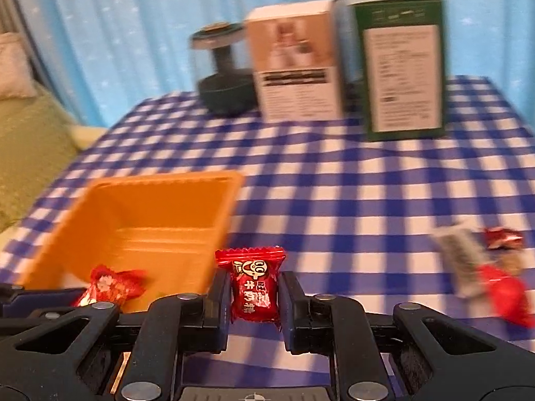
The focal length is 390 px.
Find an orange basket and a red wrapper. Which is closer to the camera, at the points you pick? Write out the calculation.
Orange basket: pixel (158, 225), depth ~ 48.1 cm
Red wrapper: pixel (253, 267), depth ~ 14.3 cm
Depths: 14.3 < 48.1
Answer: red wrapper
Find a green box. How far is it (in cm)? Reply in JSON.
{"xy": [400, 24], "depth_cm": 43.8}
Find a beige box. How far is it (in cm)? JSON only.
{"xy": [294, 43], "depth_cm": 57.0}
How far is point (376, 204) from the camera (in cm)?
43.4
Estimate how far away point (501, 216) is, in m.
0.370
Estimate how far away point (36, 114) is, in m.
1.240
